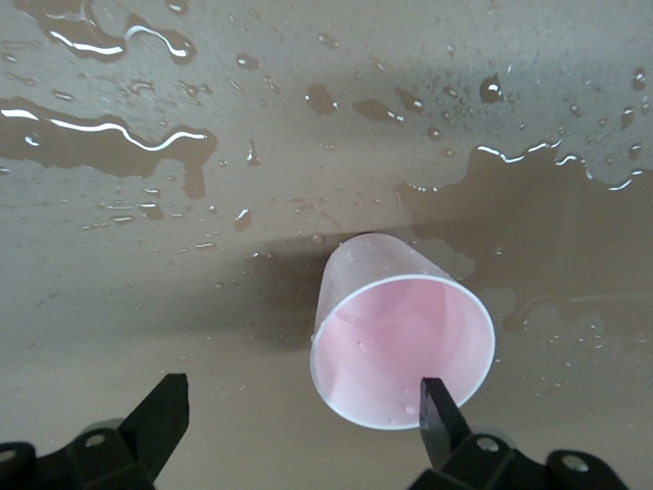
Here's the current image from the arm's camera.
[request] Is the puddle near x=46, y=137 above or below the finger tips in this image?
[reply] Above
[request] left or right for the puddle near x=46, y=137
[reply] Left
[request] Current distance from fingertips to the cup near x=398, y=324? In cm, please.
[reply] ~8.7 cm
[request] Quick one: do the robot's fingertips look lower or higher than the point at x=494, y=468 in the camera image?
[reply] Higher
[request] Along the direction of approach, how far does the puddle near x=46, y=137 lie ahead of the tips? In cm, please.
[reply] ~4.7 cm
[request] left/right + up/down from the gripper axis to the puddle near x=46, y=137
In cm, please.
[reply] 13.6 cm to the left / 11.6 cm up
